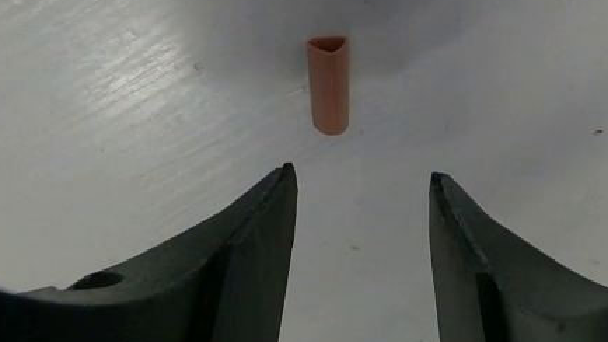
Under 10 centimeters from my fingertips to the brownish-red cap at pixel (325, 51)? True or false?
True.
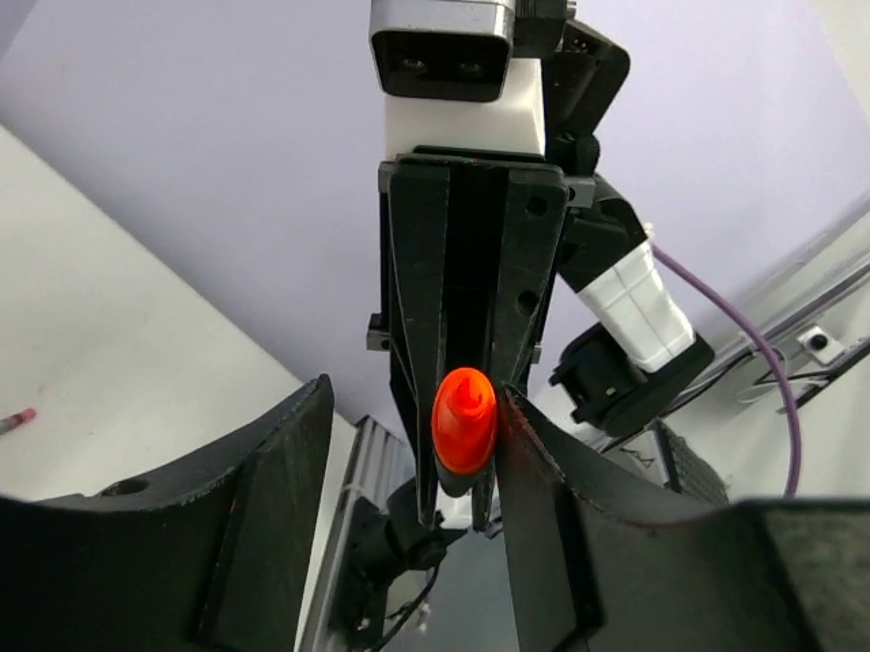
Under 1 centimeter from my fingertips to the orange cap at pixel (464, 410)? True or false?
False.
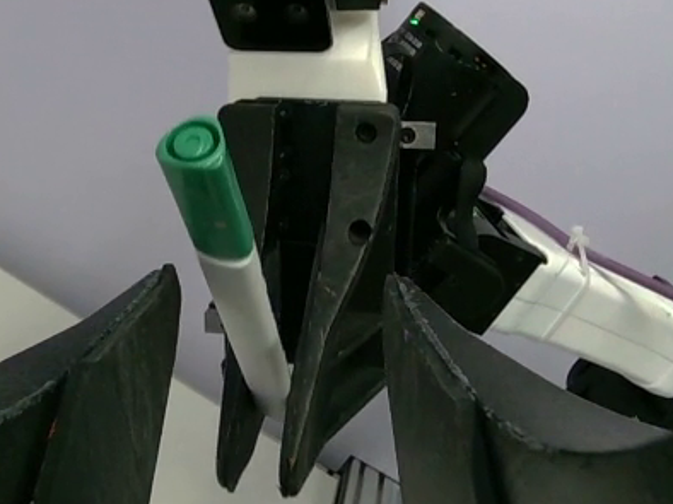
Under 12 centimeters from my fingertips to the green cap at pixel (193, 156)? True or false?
True.
